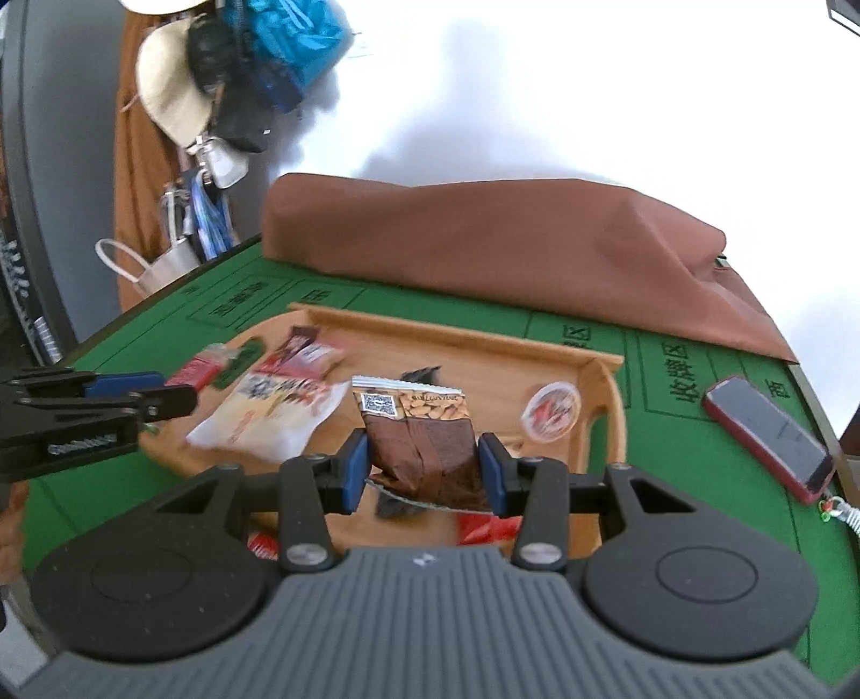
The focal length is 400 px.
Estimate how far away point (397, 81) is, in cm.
88.1
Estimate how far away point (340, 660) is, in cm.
3.6
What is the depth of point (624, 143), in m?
0.760
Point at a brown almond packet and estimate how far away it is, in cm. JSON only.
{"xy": [425, 439], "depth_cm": 13.7}
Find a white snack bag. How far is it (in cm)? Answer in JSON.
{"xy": [274, 412], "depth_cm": 29.3}
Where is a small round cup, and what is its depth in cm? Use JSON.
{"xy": [551, 412], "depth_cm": 29.1}
